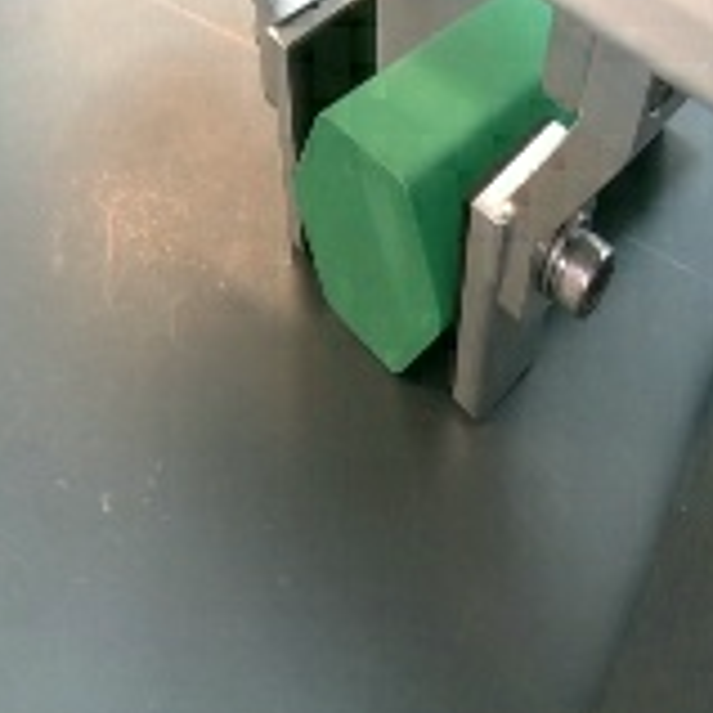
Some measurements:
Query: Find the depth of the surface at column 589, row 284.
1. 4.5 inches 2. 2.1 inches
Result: 1. 4.5 inches
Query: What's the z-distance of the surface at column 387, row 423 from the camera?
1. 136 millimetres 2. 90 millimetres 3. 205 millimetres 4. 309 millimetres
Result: 1. 136 millimetres
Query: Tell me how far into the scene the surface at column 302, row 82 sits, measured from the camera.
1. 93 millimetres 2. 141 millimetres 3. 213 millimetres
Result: 2. 141 millimetres
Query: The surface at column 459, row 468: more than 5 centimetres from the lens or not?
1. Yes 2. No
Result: 1. Yes
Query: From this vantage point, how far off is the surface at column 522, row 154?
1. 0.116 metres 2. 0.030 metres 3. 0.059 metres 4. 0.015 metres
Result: 1. 0.116 metres
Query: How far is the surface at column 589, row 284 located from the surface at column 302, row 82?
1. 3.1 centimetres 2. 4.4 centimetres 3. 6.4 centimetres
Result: 3. 6.4 centimetres
